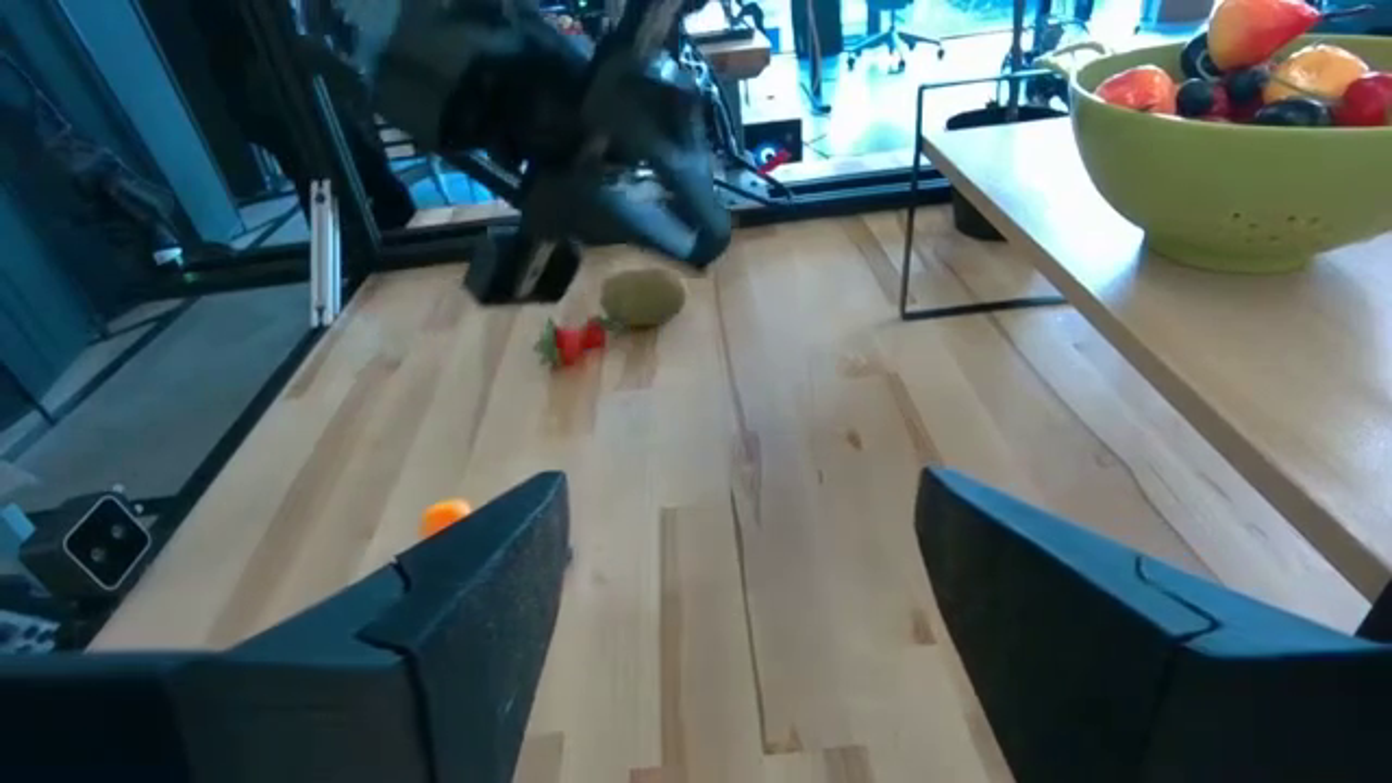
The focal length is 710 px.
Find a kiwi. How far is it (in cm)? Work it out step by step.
Position in the image: (644, 292)
Opposite edges: (601, 297), (684, 297)
Size in the image = 684 - 601 = 83 px
Physical size ~ 7.0 cm
Depth = focal length * physical size / size in the image = 710 * 7.0 / 83 = 59.9 cm
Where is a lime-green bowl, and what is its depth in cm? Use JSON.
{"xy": [1249, 196], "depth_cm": 24.6}
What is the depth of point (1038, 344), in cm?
52.9
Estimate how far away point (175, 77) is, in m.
3.12
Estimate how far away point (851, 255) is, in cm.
68.7
